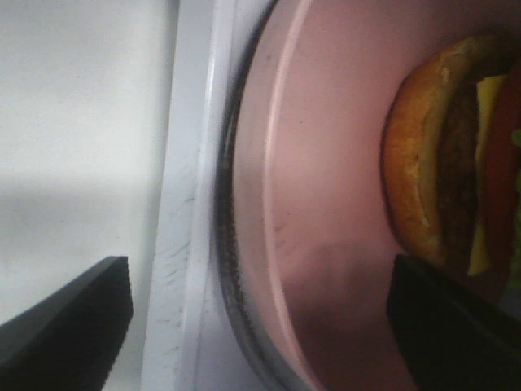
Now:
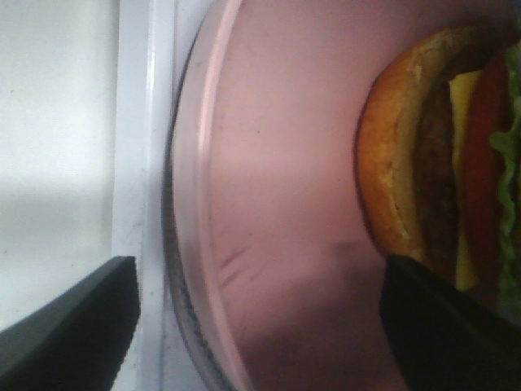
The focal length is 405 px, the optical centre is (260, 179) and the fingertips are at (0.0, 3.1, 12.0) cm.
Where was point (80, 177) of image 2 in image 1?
[132, 170]
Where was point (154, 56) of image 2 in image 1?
[215, 51]
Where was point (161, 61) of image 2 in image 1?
[220, 55]
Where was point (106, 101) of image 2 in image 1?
[156, 94]
